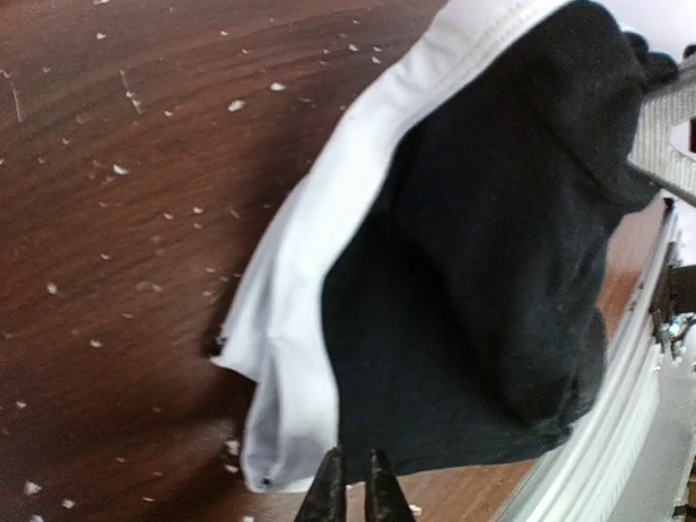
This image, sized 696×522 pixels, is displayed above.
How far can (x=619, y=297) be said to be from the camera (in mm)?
278

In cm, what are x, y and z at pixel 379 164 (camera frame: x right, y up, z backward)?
(0.9, 2.8, -10.9)

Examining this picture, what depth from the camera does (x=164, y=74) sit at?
0.107m

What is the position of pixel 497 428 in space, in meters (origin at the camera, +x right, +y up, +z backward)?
(0.066, -0.074, -0.148)

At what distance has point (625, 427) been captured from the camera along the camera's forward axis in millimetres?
265

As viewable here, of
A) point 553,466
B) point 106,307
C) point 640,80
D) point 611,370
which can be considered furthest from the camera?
point 611,370

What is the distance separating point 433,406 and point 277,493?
0.067m

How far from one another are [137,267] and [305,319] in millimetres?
53

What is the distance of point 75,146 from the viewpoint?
0.298 feet

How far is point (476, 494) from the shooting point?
156mm

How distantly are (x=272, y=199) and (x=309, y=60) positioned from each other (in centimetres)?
6.3

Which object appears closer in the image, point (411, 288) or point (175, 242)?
point (175, 242)

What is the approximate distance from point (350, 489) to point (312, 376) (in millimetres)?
44

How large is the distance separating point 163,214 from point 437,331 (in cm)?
10.5

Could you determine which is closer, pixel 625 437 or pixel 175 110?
pixel 175 110

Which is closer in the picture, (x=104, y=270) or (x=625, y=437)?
(x=104, y=270)

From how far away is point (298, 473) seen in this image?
0.105m

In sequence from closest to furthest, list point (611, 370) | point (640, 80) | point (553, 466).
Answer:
point (640, 80) → point (553, 466) → point (611, 370)

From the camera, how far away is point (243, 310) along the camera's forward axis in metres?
0.108

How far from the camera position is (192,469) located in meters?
0.097

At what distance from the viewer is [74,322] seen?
86 mm

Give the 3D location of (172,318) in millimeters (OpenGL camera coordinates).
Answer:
(-51, -16, -102)

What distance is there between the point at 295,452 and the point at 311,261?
59 millimetres
